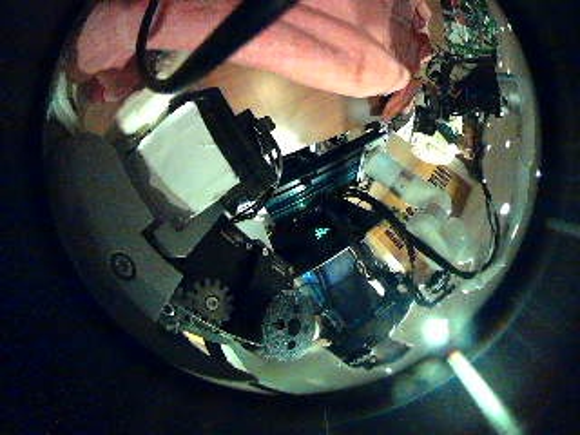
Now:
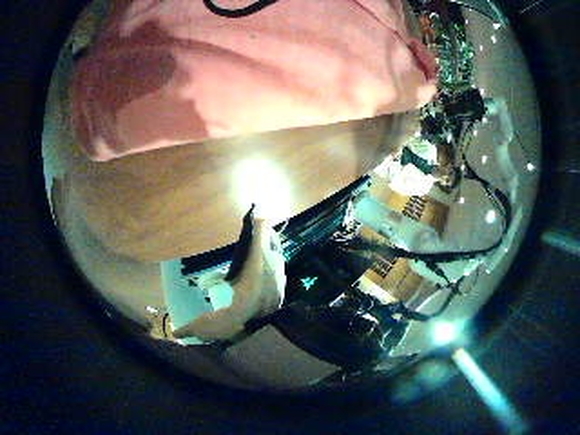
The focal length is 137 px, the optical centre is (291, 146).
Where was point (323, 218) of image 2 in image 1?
[335, 167]
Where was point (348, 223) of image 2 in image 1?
[362, 179]
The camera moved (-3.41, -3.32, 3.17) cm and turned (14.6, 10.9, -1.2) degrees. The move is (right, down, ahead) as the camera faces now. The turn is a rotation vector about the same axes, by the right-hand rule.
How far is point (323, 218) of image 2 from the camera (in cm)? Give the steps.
In image 1: (335, 167)
Lens distortion: too large to triangulate
Depth ≈ 33.0 cm
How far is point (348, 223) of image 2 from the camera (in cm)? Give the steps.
In image 1: (362, 179)
Lens distortion: too large to triangulate
Depth ≈ 44.3 cm
